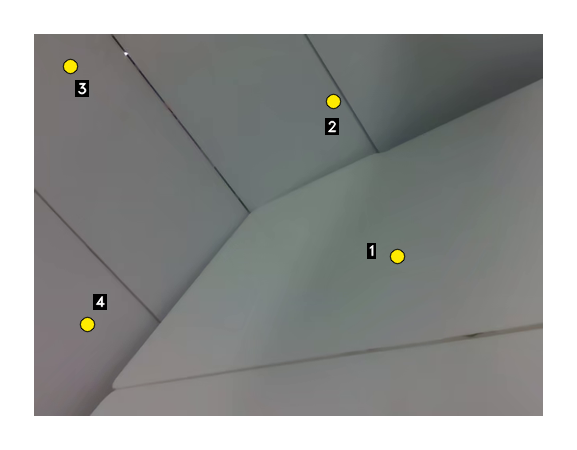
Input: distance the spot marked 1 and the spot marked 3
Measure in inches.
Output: ~31.7 inches.
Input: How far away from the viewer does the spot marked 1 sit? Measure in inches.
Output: ~25.2 inches.
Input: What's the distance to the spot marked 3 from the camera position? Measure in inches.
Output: ~40.1 inches.
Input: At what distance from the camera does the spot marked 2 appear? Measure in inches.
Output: ~40.7 inches.
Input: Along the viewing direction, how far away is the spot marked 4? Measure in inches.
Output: ~36.7 inches.
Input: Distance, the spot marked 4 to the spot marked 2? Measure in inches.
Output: ~26.3 inches.
